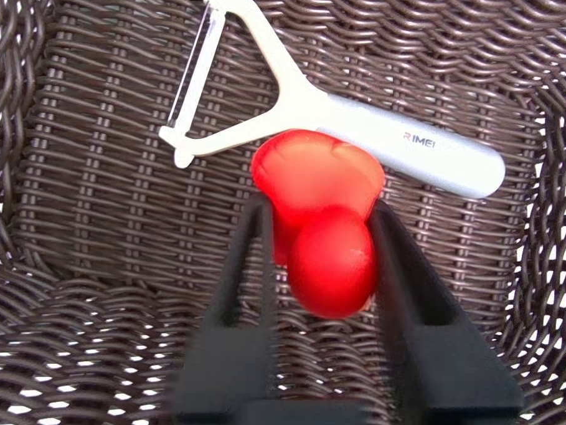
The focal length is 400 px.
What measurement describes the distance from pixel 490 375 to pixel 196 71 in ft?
0.527

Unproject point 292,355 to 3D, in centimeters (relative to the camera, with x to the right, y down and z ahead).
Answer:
(0.4, 5.9, 16.6)

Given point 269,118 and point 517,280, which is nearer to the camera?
point 269,118

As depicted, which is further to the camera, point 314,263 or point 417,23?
point 417,23

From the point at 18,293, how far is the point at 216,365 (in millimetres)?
120

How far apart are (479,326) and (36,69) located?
23.7 centimetres

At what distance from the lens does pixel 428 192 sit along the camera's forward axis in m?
0.198

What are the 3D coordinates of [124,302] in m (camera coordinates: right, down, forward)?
(-0.065, 0.037, 0.163)

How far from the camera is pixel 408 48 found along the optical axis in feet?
0.619

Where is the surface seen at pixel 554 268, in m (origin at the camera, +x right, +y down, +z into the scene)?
(0.131, 0.027, 0.192)

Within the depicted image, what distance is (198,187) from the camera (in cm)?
17.9

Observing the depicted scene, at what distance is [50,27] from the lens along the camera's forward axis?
16.7cm

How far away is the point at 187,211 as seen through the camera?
0.177 metres

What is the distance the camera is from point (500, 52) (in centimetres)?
18.3

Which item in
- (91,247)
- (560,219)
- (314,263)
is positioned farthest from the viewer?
(560,219)

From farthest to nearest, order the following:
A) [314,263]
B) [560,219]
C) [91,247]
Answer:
[560,219] → [91,247] → [314,263]

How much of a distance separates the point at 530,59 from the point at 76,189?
212mm

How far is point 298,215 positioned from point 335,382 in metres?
0.080

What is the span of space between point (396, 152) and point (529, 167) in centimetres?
8.2

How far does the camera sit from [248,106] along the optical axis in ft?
0.596

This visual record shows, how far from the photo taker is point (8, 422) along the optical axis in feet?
0.333

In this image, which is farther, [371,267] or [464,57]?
[464,57]

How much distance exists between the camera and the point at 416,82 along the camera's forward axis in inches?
7.74
